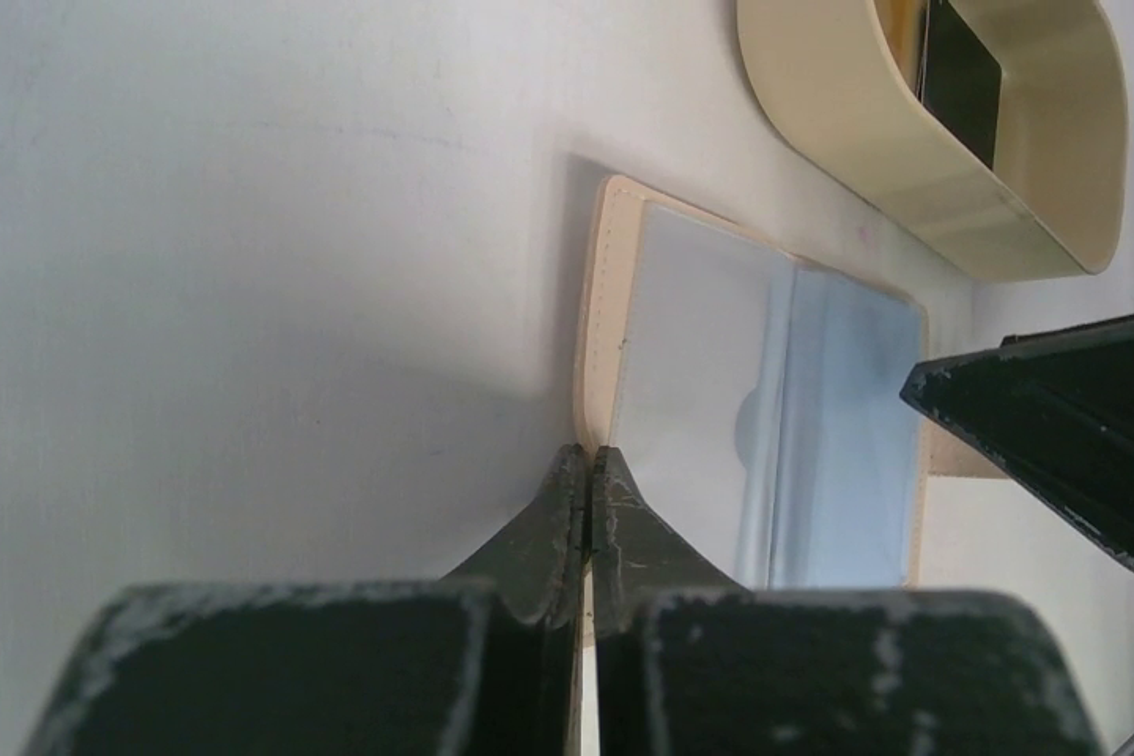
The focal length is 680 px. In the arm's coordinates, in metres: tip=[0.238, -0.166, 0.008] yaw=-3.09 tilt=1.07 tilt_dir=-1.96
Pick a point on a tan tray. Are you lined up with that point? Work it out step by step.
Tan tray: at (1022, 221)
Where the gripper would land if lowered vertically: (572, 458)
Error right in the image: about 0.139 m
Error up in the image: about 0.068 m
Image right, in the arm's axes = (cos(yaw), sin(yaw)) = (cos(-3.09), sin(-3.09)) = (-0.999, -0.052)
Image up, in the arm's axes = (-sin(yaw), cos(yaw)) = (0.052, -0.999)
Move = error right * image right + error up * image up = 0.139 * (-0.999, -0.052) + 0.068 * (0.052, -0.999) = (-0.135, -0.075) m
New position = tip + move = (0.238, -0.166) + (-0.135, -0.075) = (0.103, -0.241) m
Distance to move = sqrt((-0.135)^2 + (-0.075)^2) = 0.154 m
Lined up (within 0.02 m)? 0.154 >= 0.02, so no
